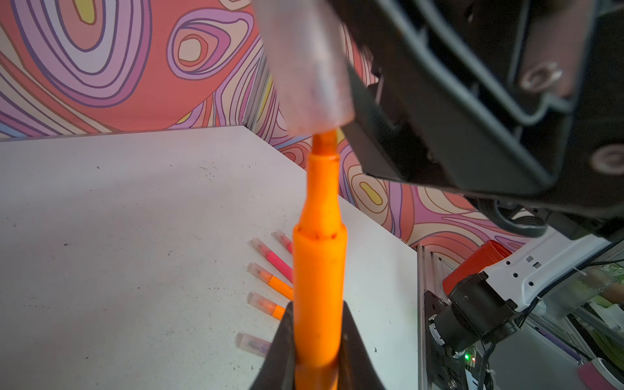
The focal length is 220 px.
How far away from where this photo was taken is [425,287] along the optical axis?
0.538 m

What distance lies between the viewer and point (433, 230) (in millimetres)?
678

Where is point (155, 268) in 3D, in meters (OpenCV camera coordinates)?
(-0.212, 0.096, 0.291)

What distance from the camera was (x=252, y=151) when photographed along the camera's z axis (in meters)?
0.669

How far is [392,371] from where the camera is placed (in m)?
0.332

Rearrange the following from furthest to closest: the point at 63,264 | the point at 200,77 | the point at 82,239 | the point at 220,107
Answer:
1. the point at 220,107
2. the point at 200,77
3. the point at 82,239
4. the point at 63,264

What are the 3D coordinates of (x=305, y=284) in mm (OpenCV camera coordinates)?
(-2, 24, 61)

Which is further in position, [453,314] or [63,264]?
[453,314]

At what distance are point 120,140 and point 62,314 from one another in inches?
13.39

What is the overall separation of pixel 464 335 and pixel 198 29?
0.814 meters

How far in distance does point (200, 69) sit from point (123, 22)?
18.0 centimetres

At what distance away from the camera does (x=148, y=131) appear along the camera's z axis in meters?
0.544

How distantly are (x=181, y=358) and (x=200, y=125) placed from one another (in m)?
0.601

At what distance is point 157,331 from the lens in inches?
9.53

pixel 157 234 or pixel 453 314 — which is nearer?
pixel 157 234

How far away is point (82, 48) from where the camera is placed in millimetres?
380

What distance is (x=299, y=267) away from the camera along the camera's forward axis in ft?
0.200
